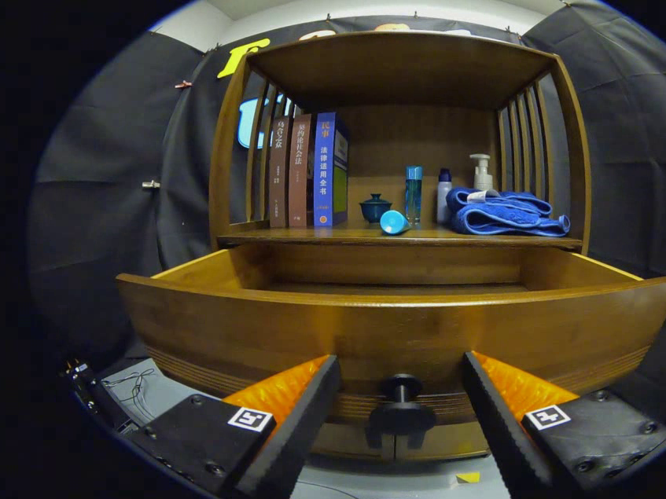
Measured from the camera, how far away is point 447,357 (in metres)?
0.135

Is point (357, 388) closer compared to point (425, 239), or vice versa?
point (357, 388)

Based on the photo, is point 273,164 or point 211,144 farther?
point 211,144

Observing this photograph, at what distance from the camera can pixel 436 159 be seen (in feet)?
1.828

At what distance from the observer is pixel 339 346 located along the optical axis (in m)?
0.150

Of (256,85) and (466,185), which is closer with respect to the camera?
(466,185)

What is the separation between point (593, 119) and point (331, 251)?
1015mm

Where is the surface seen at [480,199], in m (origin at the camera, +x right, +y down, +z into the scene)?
(0.206, -0.086, 0.318)

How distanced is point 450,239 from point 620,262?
685 mm

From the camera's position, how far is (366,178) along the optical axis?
24.74 inches

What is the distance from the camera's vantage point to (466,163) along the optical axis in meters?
0.535

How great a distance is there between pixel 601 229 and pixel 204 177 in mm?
1499

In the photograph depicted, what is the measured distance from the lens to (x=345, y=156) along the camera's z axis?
0.598 metres

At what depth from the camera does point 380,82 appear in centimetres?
45.2

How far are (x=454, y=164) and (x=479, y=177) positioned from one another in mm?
87

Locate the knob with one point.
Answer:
(401, 409)

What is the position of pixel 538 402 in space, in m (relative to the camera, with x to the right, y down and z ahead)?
(0.076, 0.073, 0.060)

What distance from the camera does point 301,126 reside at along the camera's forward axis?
0.482 m
